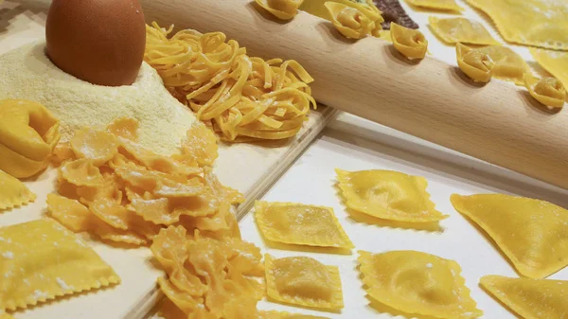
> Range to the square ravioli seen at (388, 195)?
0.535 metres.
